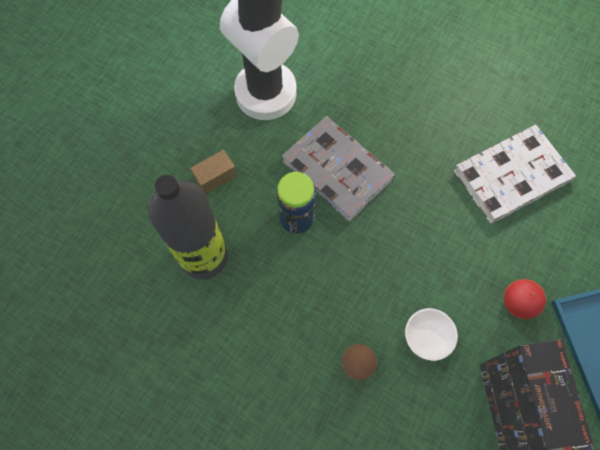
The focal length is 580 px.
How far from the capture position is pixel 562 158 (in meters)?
1.10

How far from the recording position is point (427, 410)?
0.97 m

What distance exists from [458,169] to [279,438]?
0.58m

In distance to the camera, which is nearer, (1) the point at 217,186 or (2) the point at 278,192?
(2) the point at 278,192

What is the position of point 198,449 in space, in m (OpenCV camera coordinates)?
(-0.166, 0.365, 0.948)

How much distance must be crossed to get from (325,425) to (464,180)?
515mm

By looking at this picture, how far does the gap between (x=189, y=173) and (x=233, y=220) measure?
5.20 inches

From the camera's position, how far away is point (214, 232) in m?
0.91

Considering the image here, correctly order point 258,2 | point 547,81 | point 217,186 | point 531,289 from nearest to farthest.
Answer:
1. point 258,2
2. point 531,289
3. point 217,186
4. point 547,81

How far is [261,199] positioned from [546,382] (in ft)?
1.90

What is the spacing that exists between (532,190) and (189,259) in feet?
2.09

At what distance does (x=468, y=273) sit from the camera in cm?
105.1

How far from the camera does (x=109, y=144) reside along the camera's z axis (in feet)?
3.77

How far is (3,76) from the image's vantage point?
3.966 feet

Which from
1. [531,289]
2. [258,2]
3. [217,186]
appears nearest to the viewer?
[258,2]

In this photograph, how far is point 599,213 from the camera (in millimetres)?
1090

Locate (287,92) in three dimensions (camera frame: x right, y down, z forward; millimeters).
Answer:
(-25, -261, 1149)

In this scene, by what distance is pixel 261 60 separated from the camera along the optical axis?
0.98 meters

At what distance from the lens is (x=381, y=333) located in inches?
39.89

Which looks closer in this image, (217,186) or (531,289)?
(531,289)

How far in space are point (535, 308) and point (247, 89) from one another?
0.67 metres

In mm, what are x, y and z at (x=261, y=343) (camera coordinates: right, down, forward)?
(-67, 205, 1009)
